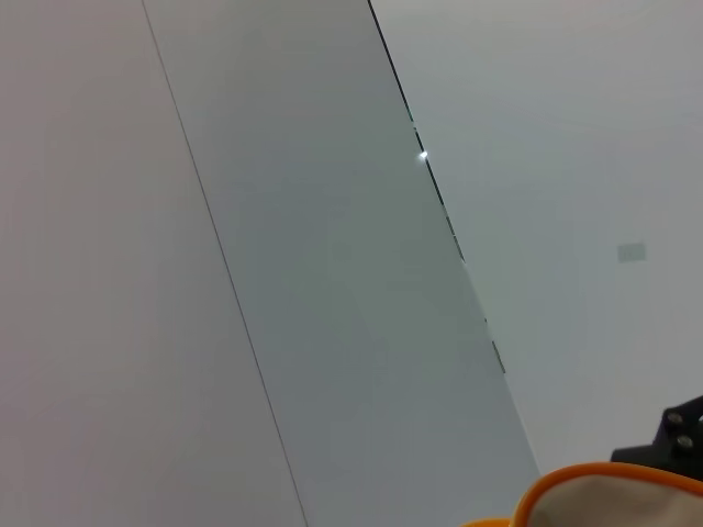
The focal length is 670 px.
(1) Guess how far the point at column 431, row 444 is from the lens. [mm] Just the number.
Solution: 736
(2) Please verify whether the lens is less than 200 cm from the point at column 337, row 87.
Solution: Yes.
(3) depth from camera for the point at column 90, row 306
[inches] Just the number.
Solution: 19.2
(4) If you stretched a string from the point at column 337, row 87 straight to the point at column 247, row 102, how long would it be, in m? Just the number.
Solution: 0.162
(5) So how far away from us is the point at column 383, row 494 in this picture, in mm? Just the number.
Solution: 655
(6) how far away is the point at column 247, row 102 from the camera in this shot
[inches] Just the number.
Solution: 27.0
